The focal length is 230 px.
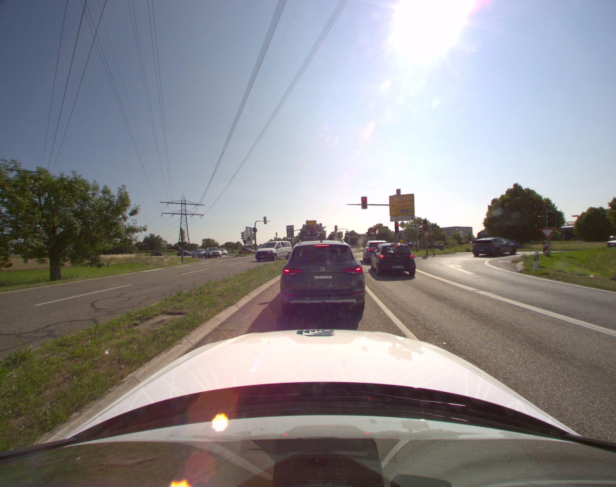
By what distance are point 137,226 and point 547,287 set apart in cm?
2072

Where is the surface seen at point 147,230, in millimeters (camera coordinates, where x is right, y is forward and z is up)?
(-11513, 16102, 791)

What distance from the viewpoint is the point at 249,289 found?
701cm

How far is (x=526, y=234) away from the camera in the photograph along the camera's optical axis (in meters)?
36.1

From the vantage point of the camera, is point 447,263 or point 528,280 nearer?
point 528,280

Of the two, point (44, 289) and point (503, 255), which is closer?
point (44, 289)

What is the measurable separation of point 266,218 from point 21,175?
30739 millimetres

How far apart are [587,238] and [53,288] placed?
110933 millimetres

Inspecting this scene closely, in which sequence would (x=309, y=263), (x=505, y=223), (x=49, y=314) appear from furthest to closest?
(x=505, y=223) > (x=49, y=314) > (x=309, y=263)

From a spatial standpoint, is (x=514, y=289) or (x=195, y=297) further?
(x=514, y=289)

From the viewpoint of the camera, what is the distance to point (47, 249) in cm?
1116

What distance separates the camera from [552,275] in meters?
9.56

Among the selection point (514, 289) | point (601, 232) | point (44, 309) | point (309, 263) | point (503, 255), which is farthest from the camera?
point (601, 232)

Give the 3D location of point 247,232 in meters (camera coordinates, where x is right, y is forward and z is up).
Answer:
(-9.89, 35.01, 1.48)

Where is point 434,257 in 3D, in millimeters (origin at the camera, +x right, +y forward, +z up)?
(11077, 20897, -1338)

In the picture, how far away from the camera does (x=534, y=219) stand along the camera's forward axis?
34.7 meters

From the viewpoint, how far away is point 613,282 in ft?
26.2

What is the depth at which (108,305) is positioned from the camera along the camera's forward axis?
5948 millimetres

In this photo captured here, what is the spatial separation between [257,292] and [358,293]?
149 inches

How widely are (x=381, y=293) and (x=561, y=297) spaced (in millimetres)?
4612

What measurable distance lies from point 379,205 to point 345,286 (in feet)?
73.8

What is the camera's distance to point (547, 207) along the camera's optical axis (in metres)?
34.7

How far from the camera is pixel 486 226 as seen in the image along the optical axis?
134 feet
